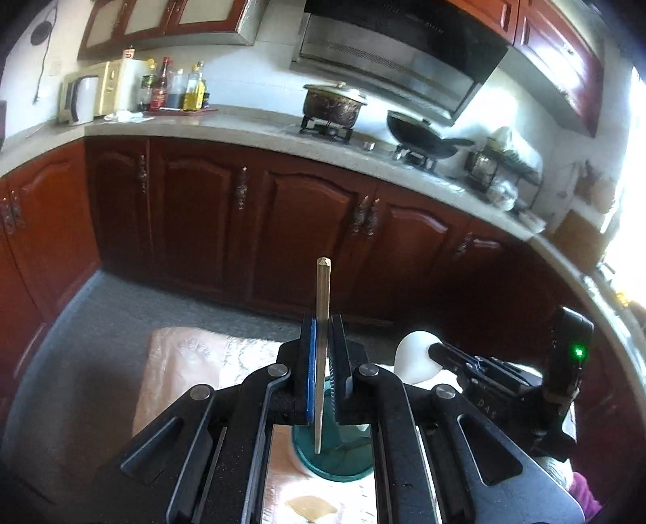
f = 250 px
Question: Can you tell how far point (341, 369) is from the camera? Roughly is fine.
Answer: I'd estimate 3 inches.

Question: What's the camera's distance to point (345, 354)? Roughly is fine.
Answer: 4 inches from the camera.

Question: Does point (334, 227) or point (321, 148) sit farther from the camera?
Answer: My answer is point (334, 227).

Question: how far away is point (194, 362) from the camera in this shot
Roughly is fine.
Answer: The depth is 12 inches.

